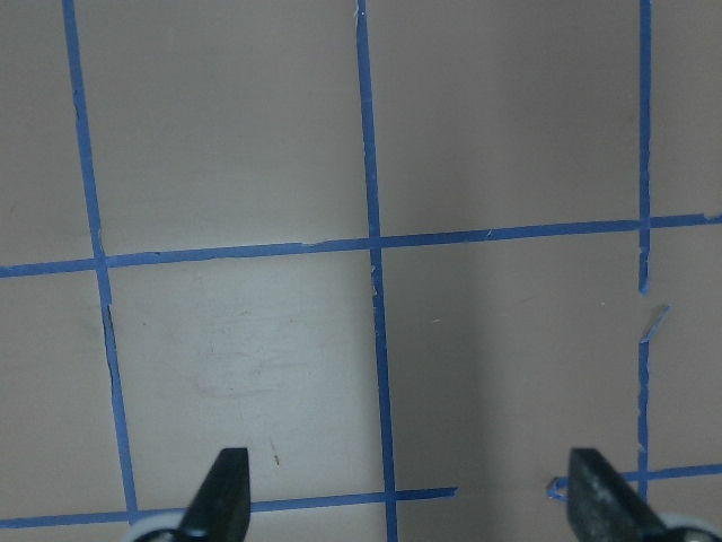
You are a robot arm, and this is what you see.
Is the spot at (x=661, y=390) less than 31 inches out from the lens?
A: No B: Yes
B
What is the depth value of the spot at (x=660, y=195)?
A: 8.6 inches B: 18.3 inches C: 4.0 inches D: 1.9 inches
B
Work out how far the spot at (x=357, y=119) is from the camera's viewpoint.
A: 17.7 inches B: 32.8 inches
A
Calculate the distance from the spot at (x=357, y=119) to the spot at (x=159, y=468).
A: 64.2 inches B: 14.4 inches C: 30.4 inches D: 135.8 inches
B
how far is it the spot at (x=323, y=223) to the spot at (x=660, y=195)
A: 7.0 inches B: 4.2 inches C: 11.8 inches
C
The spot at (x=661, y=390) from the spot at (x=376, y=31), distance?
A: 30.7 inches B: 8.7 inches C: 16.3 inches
C
